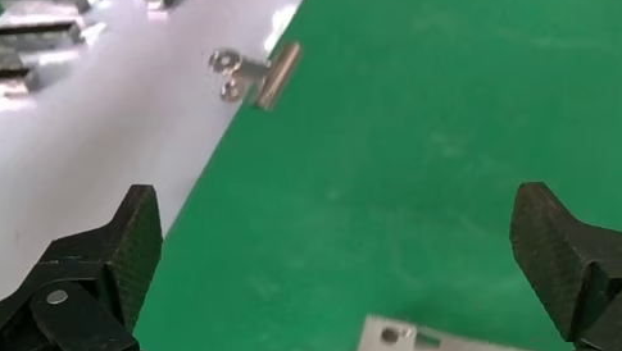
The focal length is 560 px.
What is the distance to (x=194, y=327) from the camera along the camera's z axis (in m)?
0.302

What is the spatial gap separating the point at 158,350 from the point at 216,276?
0.167ft

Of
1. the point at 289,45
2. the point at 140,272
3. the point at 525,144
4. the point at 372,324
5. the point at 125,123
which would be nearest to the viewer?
the point at 140,272

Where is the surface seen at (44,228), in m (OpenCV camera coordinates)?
(-0.239, 0.048, 0.492)

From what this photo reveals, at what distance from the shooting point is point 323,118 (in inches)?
15.53

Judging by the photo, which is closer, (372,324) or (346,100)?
(372,324)

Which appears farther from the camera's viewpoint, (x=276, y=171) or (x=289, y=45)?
(x=289, y=45)

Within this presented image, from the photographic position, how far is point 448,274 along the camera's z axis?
12.16 inches

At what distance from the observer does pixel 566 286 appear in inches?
5.06

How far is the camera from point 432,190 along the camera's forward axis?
0.346m

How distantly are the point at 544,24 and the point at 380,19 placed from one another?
0.420ft

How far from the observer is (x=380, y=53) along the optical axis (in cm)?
43.4

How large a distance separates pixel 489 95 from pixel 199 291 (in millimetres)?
239

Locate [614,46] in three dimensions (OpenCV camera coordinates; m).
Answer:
(0.225, -0.096, 0.416)

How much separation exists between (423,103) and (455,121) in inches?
1.07

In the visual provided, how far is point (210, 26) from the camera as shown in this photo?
2.190 ft

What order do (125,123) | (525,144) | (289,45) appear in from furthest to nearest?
(125,123) > (289,45) > (525,144)

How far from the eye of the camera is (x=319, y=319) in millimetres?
299

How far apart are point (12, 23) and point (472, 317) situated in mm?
664

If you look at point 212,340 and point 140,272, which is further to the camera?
point 212,340

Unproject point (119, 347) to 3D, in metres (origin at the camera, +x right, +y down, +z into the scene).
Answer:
(-0.032, 0.029, 0.092)

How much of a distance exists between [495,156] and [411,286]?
11.0 centimetres

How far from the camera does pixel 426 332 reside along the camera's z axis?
282 millimetres
